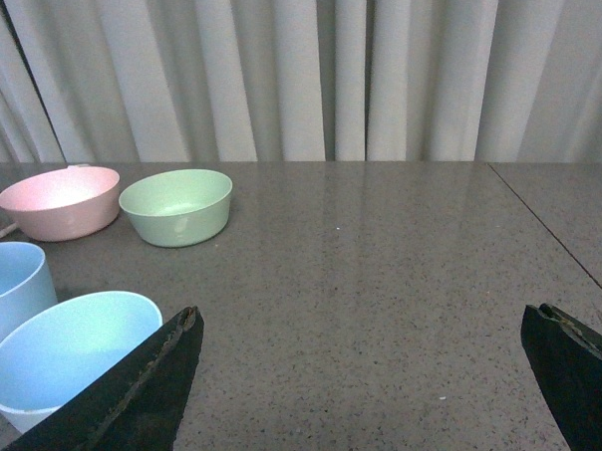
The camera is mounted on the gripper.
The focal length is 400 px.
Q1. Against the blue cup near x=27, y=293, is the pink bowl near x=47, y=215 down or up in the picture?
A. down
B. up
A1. B

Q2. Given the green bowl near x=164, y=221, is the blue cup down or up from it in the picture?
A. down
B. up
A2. A

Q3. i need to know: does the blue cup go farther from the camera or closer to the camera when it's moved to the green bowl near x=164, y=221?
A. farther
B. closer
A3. A

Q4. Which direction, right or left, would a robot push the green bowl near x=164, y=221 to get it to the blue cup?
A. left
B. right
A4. A

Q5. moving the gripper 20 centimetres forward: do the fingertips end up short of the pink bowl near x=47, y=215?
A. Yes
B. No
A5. A

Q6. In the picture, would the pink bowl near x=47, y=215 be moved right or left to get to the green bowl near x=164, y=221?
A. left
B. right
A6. B

